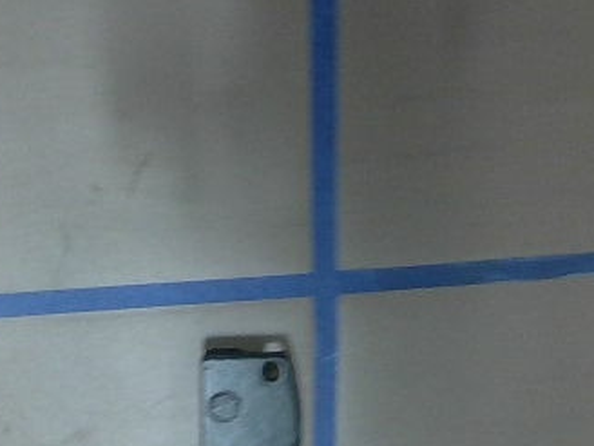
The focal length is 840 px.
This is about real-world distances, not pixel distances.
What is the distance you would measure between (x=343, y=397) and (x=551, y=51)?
170mm

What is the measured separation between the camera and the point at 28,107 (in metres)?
0.325

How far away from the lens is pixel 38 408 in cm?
36.1

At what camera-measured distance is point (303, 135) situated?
0.342 metres

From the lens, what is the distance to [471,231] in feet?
1.186

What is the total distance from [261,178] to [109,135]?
64mm

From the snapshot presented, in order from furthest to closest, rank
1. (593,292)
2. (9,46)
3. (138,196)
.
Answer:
(593,292) → (138,196) → (9,46)

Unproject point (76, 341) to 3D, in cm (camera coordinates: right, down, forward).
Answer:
(-9.5, 5.1, 35.5)

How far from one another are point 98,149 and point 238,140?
0.185 ft

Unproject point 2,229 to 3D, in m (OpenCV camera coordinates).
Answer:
(-0.121, 0.003, 0.339)

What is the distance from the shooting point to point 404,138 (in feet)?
1.141

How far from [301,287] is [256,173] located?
0.176ft

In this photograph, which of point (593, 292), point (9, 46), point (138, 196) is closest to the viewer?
point (9, 46)

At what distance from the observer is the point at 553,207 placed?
36.2 centimetres

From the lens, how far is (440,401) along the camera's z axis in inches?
15.03

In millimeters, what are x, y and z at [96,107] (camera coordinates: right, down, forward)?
(-79, -46, 330)

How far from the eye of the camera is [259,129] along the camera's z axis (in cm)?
34.0

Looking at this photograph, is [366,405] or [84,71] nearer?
[84,71]

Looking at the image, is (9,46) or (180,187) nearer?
(9,46)

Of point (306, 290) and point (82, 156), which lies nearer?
point (82, 156)

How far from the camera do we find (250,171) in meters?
0.344

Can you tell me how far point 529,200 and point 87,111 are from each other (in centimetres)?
18.6
